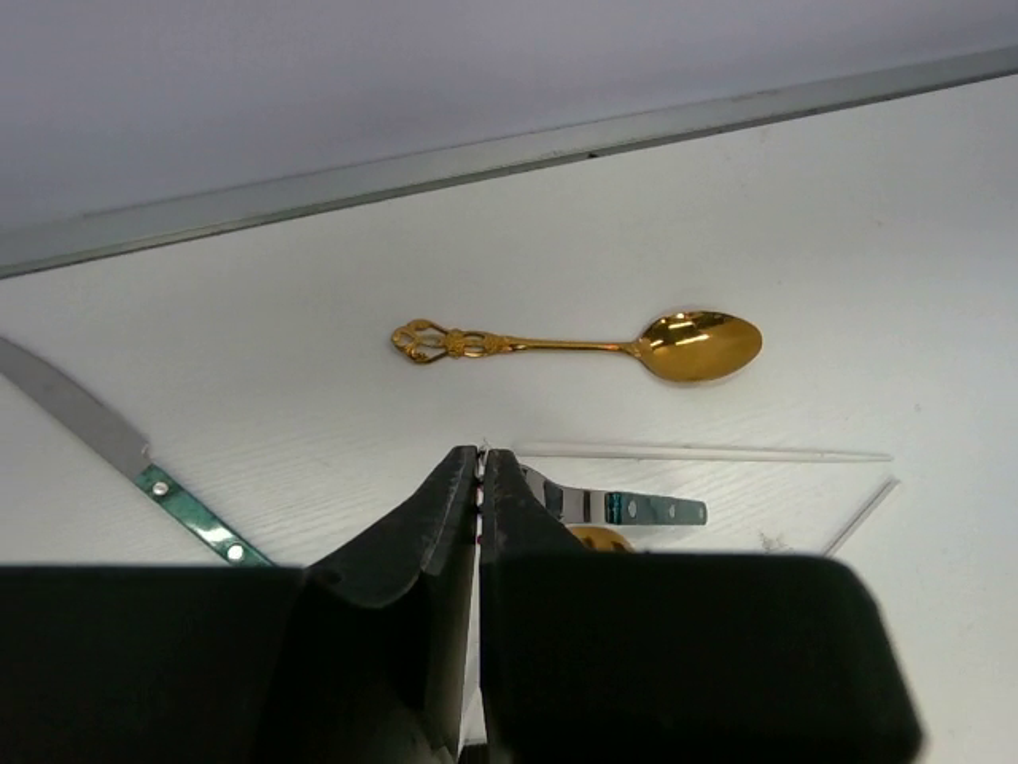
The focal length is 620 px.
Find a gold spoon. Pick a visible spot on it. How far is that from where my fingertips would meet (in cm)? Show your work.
Where the fingertips would meet: pixel (479, 462), depth ≈ 14.9 cm
Gold spoon: pixel (694, 346), depth ≈ 34.6 cm
Ahead = object depth - fingertip depth = 34.6 - 14.9 = 19.7 cm
Right of the fingertips ≈ 11.2 cm
Down from the fingertips ≈ -4.2 cm
Distance = sqrt(ahead^2 + right^2 + down^2) = sqrt(19.7^2 + 11.2^2 + (-4.2)^2) = 23.0 cm
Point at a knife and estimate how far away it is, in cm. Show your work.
Location: (104, 430)
Opposite edges: (119, 471), (145, 439)
Size in the image = sqrt((145 - 119)^2 + (471 - 439)^2) = 41 px
Real size ≈ 1.8 cm
Depth = focal length * real size / size in the image = 620 * 1.8 / 41 = 27.2 cm
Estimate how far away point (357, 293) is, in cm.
34.0
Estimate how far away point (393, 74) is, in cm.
32.1
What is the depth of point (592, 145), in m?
0.405
